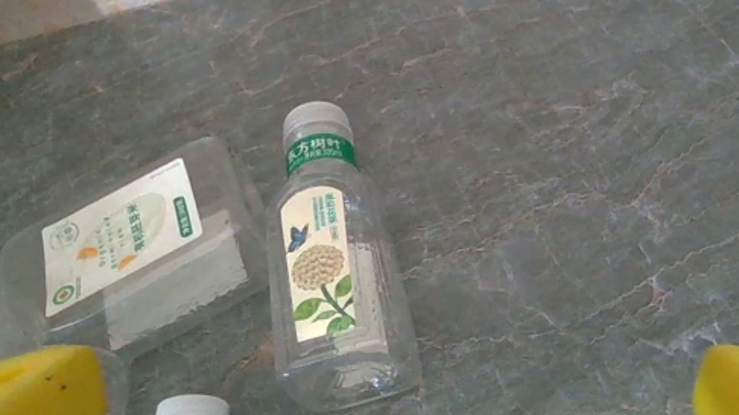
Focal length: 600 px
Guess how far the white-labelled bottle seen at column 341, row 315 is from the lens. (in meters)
Approx. 0.249 m.
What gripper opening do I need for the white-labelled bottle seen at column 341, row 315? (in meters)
Approx. 0.057 m.
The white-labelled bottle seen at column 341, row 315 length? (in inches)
Approx. 6.4 in.
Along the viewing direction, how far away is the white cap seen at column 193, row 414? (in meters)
Approx. 0.257 m.
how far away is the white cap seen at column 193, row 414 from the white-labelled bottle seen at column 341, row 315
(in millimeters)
Approx. 80 mm.
